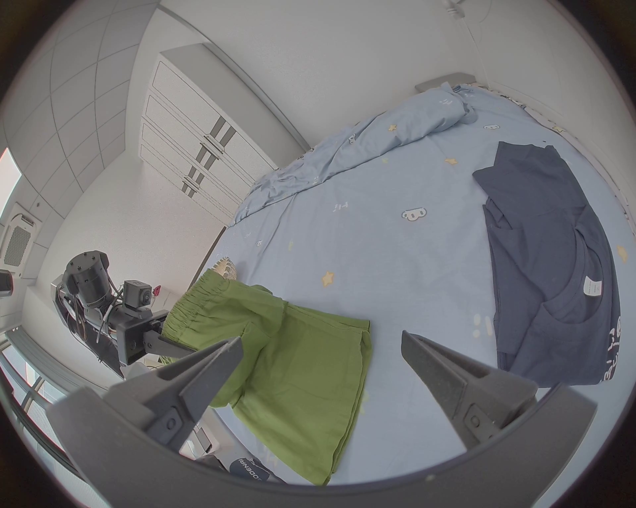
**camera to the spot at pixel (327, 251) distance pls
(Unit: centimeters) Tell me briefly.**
Maybe 43.4 cm.

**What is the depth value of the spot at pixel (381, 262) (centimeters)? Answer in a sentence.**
The spot at pixel (381, 262) sits about 32.0 cm away.

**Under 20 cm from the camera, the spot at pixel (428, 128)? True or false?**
false

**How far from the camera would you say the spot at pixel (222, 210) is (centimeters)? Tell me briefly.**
211.2 cm.

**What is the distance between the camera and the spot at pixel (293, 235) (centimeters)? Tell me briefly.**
About 58.0 cm.

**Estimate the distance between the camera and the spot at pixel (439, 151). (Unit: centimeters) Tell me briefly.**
Depth: 37.4 cm.

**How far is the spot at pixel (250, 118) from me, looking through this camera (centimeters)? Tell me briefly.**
Around 114.8 cm.

